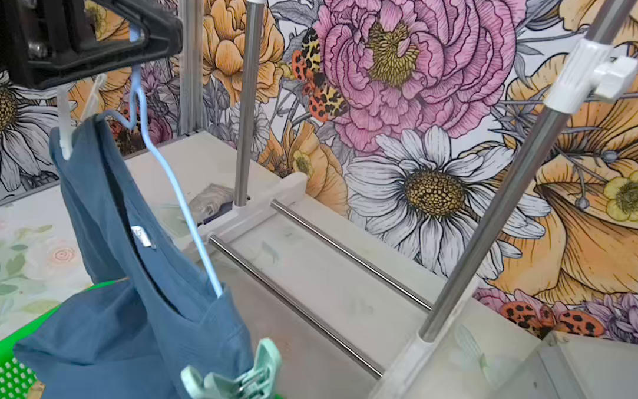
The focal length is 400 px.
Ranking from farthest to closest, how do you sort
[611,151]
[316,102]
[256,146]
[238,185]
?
[256,146] > [316,102] > [238,185] > [611,151]

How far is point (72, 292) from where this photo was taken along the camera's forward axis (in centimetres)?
52.8

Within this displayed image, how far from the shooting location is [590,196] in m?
0.601

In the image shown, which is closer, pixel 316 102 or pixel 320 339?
pixel 320 339

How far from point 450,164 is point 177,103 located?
664 mm

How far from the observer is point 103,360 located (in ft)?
1.076

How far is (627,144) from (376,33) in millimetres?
373

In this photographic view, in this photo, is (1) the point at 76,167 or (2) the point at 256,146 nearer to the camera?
(1) the point at 76,167

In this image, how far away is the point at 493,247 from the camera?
703 millimetres

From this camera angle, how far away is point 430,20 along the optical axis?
2.119 feet

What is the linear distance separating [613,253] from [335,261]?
0.390 metres

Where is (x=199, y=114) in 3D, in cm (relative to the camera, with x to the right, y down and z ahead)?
(-32.3, -20.7, 103.6)

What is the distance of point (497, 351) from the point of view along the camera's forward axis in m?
0.636

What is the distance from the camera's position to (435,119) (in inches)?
27.11

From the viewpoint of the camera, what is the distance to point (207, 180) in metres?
0.822

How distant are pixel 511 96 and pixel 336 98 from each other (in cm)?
29.3

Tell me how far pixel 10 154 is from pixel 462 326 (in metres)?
0.862

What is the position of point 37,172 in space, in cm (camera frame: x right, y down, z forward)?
(-57.9, -5.2, 74.5)

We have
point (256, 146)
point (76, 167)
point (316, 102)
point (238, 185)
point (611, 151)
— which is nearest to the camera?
point (76, 167)

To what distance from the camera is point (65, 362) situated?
1.075 feet

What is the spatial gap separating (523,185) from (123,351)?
0.411m

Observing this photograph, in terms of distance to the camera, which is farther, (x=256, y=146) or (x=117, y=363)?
(x=256, y=146)

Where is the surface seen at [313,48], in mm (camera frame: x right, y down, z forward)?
(-18, -260, 776)
